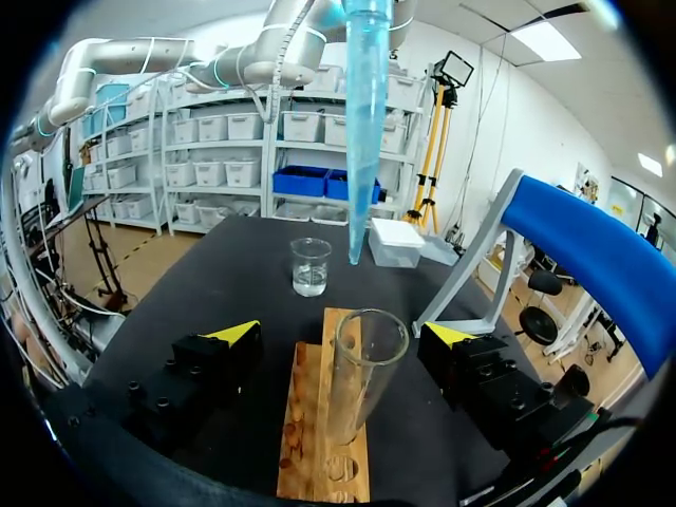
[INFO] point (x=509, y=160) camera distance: 6.7ft
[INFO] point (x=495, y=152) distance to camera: 6.7ft
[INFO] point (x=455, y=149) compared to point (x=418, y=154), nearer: point (x=418, y=154)
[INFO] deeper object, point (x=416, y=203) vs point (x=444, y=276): point (x=416, y=203)
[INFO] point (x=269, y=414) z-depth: 0.6ft
